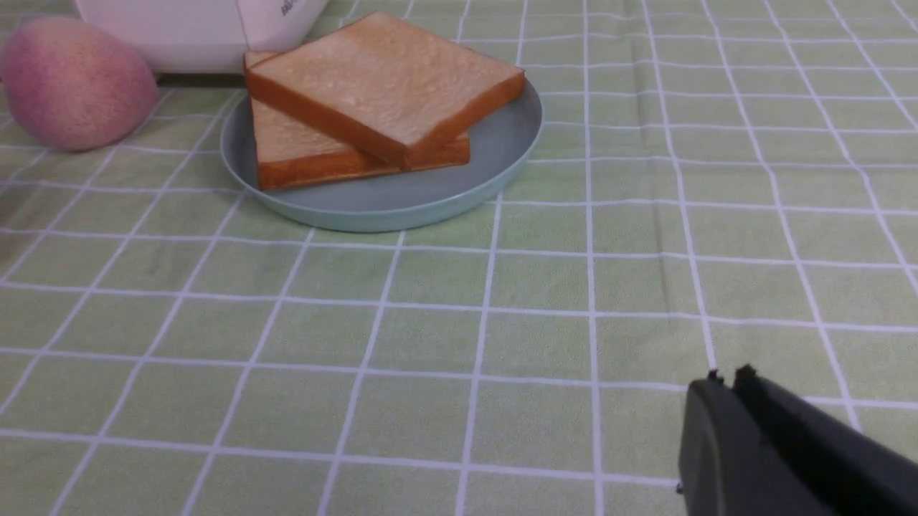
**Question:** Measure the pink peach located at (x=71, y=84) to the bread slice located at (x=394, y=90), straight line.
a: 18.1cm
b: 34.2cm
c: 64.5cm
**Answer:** a

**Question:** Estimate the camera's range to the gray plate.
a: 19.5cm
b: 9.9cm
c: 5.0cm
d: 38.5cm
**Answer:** d

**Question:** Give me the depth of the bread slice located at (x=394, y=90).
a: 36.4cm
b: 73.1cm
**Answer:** a

